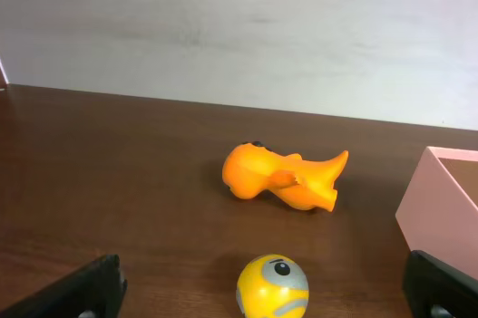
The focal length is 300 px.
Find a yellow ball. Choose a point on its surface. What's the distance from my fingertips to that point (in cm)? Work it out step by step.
Where the fingertips would meet: at (264, 268), depth ≈ 9.5 cm
Yellow ball: at (272, 289), depth ≈ 21.8 cm
Forward = object depth − fingertip depth = 21.8 − 9.5 = 12.3 cm
Right of the fingertips ≈ 0.5 cm
Down from the fingertips ≈ 6.0 cm
Total distance = √(forward² + right² + down²) = √(12.3² + 0.5² + 6.0²) = 13.7 cm
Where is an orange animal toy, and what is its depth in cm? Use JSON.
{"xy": [284, 175], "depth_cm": 32.7}
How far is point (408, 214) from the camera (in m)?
0.339
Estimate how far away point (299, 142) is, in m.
0.509
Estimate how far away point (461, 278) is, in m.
0.072
